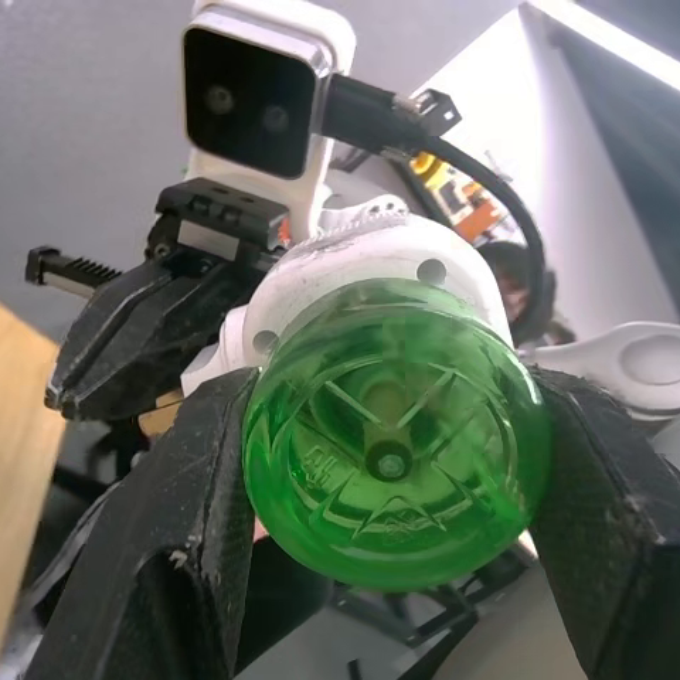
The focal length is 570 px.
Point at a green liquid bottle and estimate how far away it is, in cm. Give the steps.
Position in the image: (395, 428)
Endpoints: (286, 549), (497, 338)
Size in pixels = √((497 - 286)² + (549 - 338)²) = 298 px
Real size ≈ 4.3 cm
Depth = focal length × real size / size in pixels = 570 × 4.3 / 298 = 8.2 cm
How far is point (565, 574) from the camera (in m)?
0.075
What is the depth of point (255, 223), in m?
0.169
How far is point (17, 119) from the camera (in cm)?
66.5
